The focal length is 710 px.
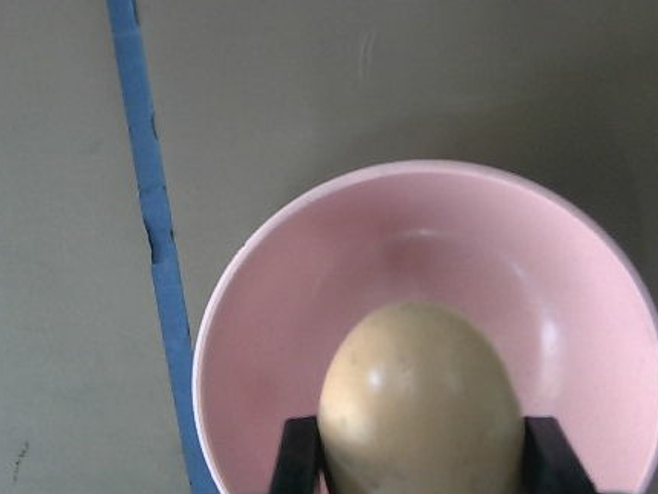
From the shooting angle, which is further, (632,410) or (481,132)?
(481,132)

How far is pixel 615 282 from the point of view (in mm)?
195

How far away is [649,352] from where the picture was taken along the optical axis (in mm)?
196

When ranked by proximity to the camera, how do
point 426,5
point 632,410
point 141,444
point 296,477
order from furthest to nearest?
point 141,444
point 426,5
point 632,410
point 296,477

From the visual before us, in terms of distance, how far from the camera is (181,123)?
24.7 cm

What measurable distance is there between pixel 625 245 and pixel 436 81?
86 millimetres

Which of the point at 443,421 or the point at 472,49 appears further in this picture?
the point at 472,49

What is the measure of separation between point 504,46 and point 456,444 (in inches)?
5.71

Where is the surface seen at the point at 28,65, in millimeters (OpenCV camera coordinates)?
(-105, -64, 249)

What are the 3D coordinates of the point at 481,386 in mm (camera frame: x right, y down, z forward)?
(30, 28, 141)

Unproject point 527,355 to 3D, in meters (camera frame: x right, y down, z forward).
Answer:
(0.067, 0.037, 0.239)

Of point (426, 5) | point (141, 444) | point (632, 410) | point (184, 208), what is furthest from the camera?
point (141, 444)

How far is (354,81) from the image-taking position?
238mm

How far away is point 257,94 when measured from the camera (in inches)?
9.55

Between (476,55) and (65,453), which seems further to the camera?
(65,453)

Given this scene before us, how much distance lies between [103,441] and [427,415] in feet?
0.58

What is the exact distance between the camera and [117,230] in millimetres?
258

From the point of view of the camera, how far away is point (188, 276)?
0.26 m

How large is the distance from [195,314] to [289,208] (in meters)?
0.08

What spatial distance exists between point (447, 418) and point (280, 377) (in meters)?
0.11

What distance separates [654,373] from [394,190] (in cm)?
8.9

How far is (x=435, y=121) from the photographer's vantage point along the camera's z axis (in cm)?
23.8

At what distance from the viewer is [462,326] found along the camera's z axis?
0.15 meters
